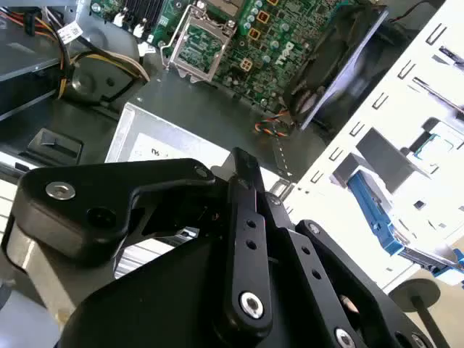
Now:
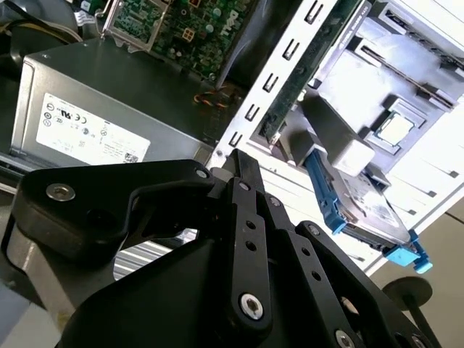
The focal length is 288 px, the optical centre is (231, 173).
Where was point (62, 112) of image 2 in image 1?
[152, 150]
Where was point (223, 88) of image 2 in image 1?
[279, 115]
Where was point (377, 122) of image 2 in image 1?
[416, 143]
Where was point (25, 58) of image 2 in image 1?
[127, 103]
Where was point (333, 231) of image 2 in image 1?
[391, 254]
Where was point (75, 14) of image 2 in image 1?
[139, 45]
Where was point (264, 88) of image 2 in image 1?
[350, 133]
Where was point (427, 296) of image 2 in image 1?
[435, 297]
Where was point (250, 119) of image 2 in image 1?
[333, 159]
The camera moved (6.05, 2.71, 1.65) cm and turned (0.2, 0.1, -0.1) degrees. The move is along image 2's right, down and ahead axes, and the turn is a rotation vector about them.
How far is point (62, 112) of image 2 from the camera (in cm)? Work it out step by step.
In image 1: (152, 150)
Lens distortion: small
Corrected for the turn = (152, 150) rotated by (-0.2, -0.1, 0.1) degrees = (152, 151)
Shift in x = 152 - 62 = 90 px
Pixels from centre = 152 - 231 = -79 px
Depth = (focal length × move right - pixels from centre × move ahead) / shift = (288 × 6.05 - (-79) × 1.65) / 90 = (1742.4 - (-130.35)) / 90 = 1872.75 / 90 = 20.8 cm
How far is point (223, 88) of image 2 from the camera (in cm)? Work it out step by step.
In image 1: (279, 115)
Lens distortion: small
Corrected for the turn = (279, 115) rotated by (-0.2, -0.1, 0.1) degrees = (279, 116)
Shift in x = 279 - 223 = 56 px
Pixels from centre = 279 - 231 = 48 px
Depth = (focal length × move right - pixels from centre × move ahead) / shift = (288 × 6.05 - 48 × 1.65) / 56 = (1742.4 - 79.2) / 56 = 1663.2 / 56 = 29.7 cm
